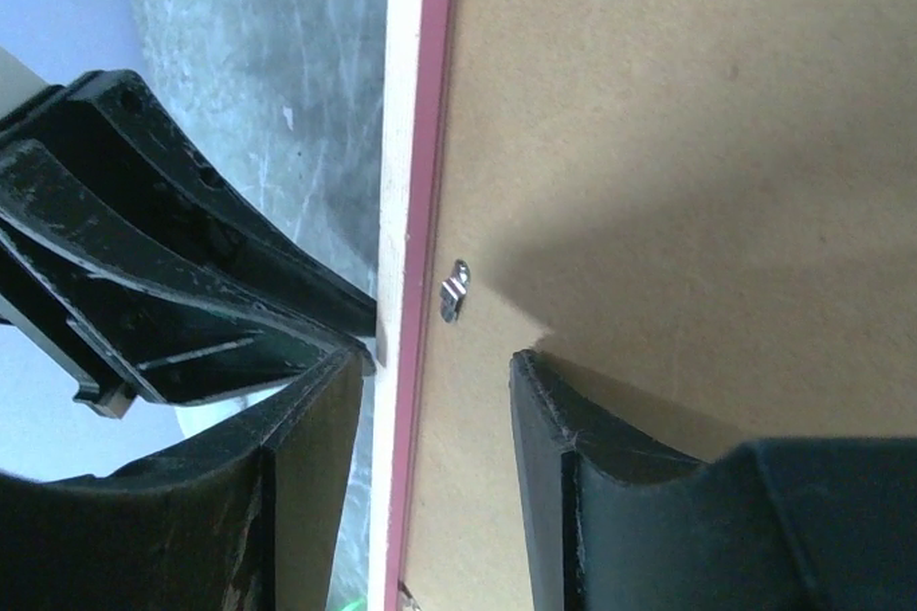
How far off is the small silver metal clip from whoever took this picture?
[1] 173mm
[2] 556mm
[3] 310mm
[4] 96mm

1

